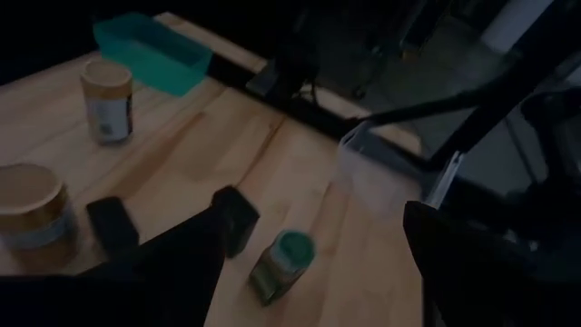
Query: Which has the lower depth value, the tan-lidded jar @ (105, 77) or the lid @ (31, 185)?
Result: The lid
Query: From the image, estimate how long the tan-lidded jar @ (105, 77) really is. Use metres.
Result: About 0.118 m
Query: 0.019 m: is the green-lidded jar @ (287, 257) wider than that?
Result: Yep
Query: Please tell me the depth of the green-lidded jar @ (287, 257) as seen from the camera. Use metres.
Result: About 0.296 m
